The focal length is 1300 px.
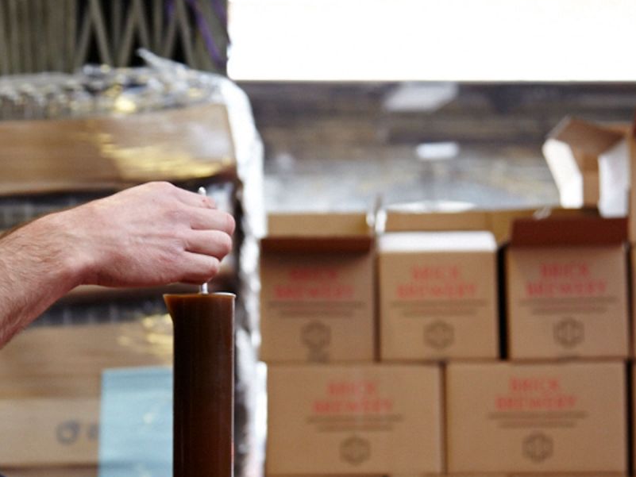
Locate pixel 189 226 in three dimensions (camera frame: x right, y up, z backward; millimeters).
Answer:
(-106, 10, -1064)

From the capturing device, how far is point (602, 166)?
335cm

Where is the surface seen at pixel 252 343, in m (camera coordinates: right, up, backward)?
(-0.14, -0.22, -2.77)

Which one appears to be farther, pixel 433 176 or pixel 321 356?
pixel 433 176

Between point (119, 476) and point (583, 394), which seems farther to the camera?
point (583, 394)

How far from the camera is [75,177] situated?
2591mm

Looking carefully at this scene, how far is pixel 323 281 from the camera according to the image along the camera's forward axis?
310cm

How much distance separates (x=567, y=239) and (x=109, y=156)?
1.12 meters

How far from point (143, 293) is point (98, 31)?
42.6 inches

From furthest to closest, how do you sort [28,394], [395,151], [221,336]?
1. [395,151]
2. [28,394]
3. [221,336]

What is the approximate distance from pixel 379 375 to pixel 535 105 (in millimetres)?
4883

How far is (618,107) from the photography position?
7.67 m

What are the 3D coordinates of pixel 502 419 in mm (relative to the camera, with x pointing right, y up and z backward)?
(424, -421, -3094)

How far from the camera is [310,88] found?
291 inches

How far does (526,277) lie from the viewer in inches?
122

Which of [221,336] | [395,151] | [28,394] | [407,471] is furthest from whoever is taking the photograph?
[395,151]

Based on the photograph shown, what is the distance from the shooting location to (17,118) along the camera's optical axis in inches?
104

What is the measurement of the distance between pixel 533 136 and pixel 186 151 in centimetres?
542

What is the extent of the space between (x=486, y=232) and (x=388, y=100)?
169 inches

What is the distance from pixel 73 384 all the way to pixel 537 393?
112 centimetres

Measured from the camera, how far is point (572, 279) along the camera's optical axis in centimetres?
312

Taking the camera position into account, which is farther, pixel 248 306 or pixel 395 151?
pixel 395 151

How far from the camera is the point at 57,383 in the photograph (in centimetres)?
259
